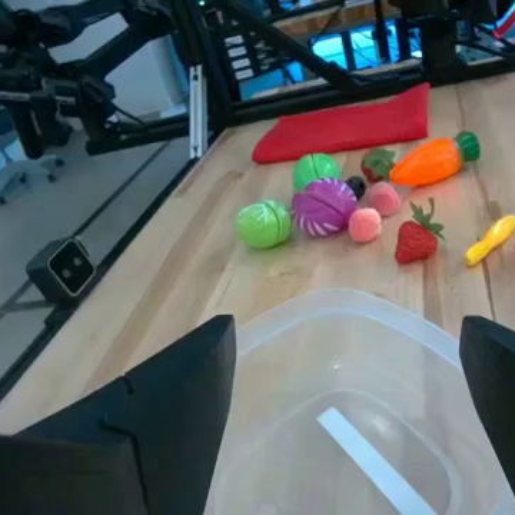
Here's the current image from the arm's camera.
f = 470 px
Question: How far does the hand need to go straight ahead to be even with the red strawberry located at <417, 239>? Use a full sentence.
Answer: Moving straight along its axis, the tool tip reaches the level of the red strawberry located at <417, 239> after 25.1 cm.

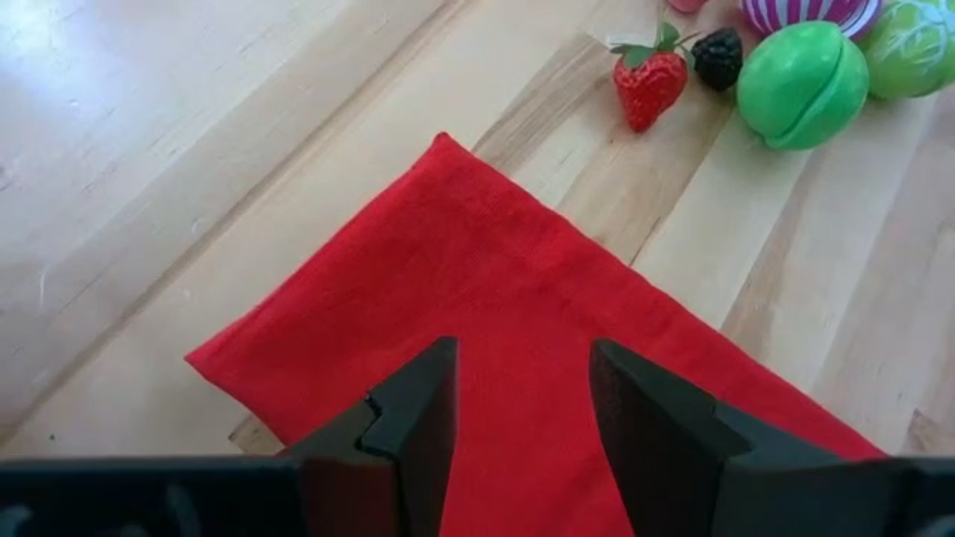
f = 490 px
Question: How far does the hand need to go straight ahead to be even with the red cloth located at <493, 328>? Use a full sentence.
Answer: Moving straight along its axis, the tool tip reaches the level of the red cloth located at <493, 328> after 7.5 cm.

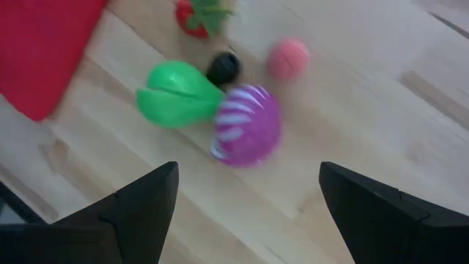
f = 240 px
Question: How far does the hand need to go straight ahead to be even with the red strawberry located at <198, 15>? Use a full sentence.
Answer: Moving straight along its axis, the tool tip reaches the level of the red strawberry located at <198, 15> after 8.7 cm.

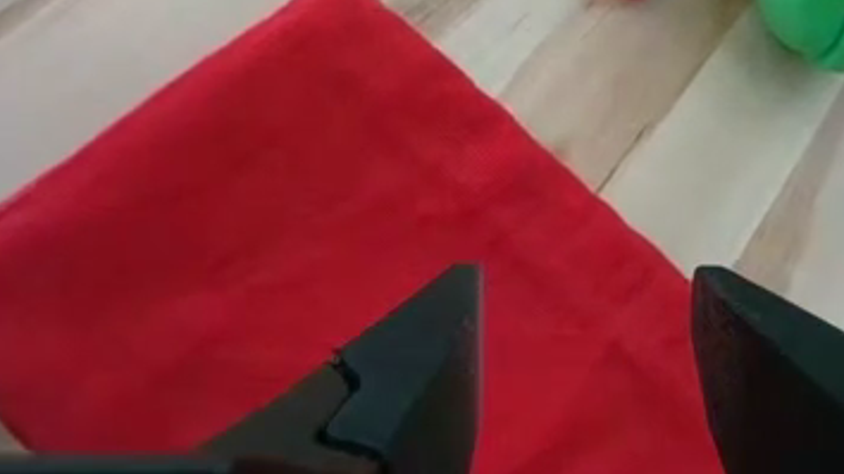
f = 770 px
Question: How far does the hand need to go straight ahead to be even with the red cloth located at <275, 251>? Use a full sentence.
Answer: Moving straight along its axis, the tool tip reaches the level of the red cloth located at <275, 251> after 7.3 cm.

